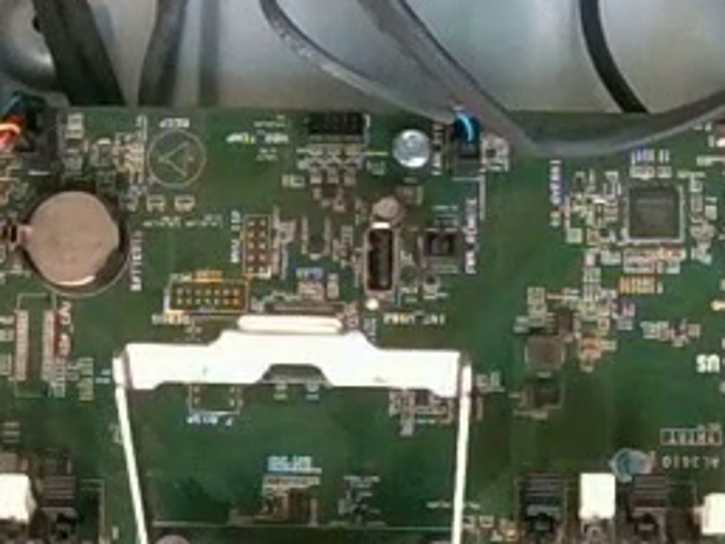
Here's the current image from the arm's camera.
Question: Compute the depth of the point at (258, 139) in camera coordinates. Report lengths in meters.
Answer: 0.246 meters

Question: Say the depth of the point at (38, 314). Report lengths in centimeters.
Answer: 24.0 centimeters

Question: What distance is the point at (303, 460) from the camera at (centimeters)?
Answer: 23.2 centimeters

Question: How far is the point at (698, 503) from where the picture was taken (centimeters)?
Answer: 22.8 centimeters

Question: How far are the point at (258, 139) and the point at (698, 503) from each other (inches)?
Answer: 4.7 inches

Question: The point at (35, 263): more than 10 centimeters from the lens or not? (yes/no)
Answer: yes

